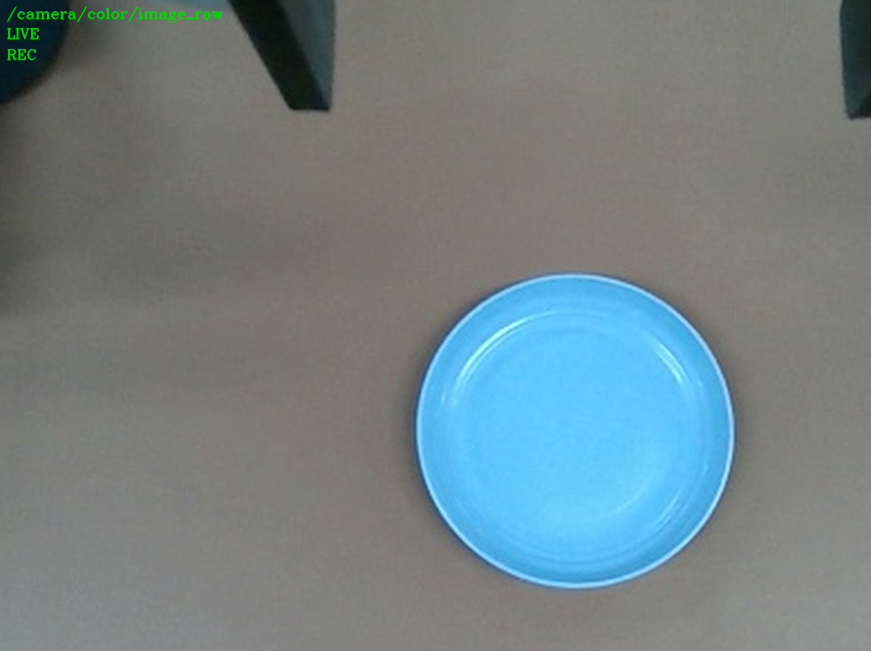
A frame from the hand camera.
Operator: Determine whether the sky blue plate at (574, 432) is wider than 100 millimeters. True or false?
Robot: true
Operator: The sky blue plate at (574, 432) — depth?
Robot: around 564 millimeters
